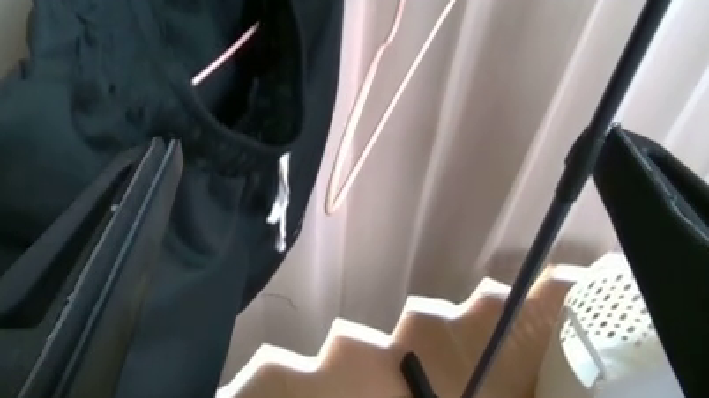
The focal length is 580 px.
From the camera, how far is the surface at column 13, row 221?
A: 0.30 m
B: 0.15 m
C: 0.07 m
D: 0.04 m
A
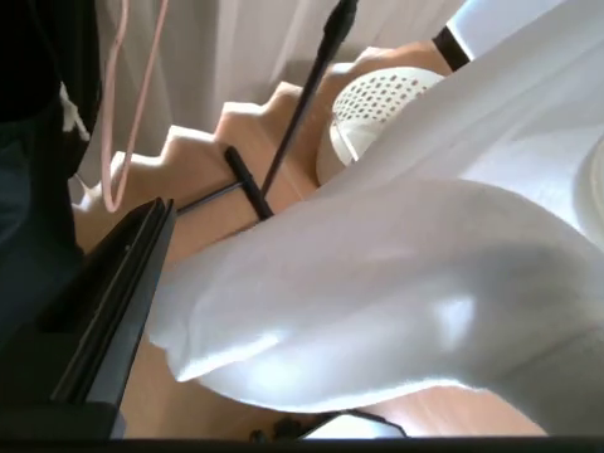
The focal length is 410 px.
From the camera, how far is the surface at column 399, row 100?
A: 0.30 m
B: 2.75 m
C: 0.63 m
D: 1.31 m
D
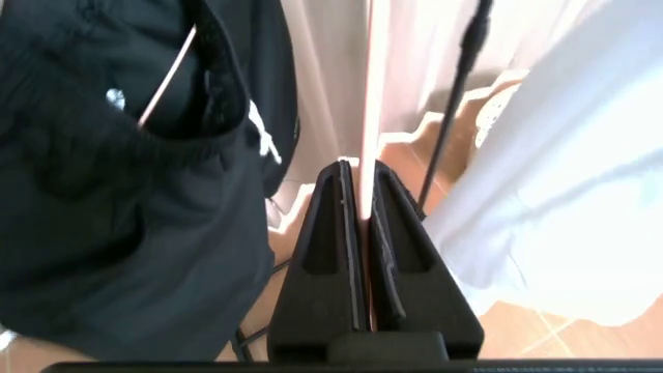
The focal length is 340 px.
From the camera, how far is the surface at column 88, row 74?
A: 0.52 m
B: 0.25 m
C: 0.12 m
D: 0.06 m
B
